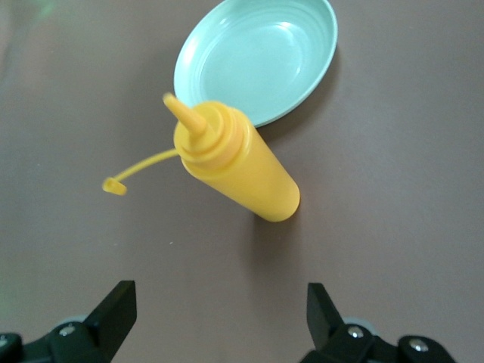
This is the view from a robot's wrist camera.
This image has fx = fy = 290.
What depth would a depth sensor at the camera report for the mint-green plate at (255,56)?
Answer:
About 35.5 cm from the camera.
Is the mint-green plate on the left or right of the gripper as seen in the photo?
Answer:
Right, that's it.
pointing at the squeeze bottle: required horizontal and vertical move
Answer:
Move 0.1 cm to the left and 7.9 cm up.
